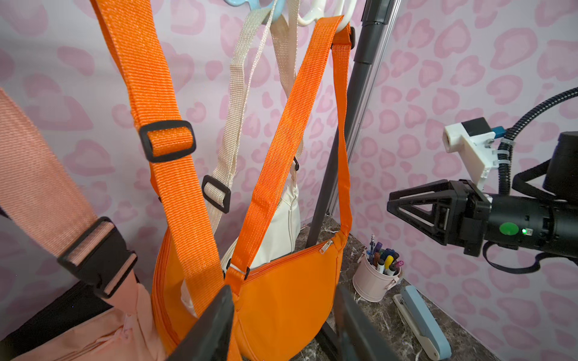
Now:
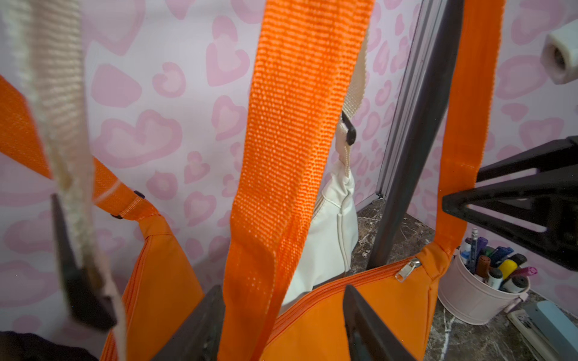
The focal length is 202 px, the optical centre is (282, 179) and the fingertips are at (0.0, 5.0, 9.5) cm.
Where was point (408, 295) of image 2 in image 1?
[325, 261]
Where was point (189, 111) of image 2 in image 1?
[204, 132]
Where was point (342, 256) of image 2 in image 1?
[289, 239]
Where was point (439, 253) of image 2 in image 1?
[342, 235]
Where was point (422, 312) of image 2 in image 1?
[332, 271]
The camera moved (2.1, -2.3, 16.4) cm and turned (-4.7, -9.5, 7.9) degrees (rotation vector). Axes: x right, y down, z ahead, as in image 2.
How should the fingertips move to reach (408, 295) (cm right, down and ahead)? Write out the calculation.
In image 1: (325, 261)
Lens distortion: small
Without the rotation = (325, 261) rotated by (4.7, 9.5, -7.9) degrees = (370, 237)
Disparity in y = 237 - 295 = -58 px
Pixels from centre = 237 - 179 = 58 px
Depth = (focal length × move down - pixels from centre × move ahead) / disparity = (202 × (-2.3) - 58 × 16.4) / (-58) = (-464.6 - 951.2) / (-58) = -1415.8 / (-58) = 24.4 cm
Right of the camera ≈ 15.2 cm
Down from the camera ≈ 13.1 cm
From the fingertips = (right, down, depth) - fingertips = (15.2, 13.1, 24.4) - (0.0, 5.0, 9.5) = (15.2, 8.1, 14.9) cm
Between the fingers? no
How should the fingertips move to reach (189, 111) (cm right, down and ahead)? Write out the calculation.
In image 1: (204, 132)
Lens distortion: small
Without the rotation = (204, 132) rotated by (4.7, 9.5, -7.9) degrees = (233, 126)
Disparity in x = 233 - 189 = 44 px
Pixels from centre = 233 - 282 = -49 px
Depth = (focal length × move right - pixels from centre × move ahead) / disparity = (202 × 2.1 - (-49) × 16.4) / 44 = (424.2 - (-803.6)) / 44 = 1227.8 / 44 = 27.9 cm
Right of the camera ≈ -12.9 cm
Down from the camera ≈ -8.9 cm
From the fingertips = (right, down, depth) - fingertips = (-12.9, -8.9, 27.9) - (0.0, 5.0, 9.5) = (-12.9, -13.9, 18.4) cm
Between the fingers? no
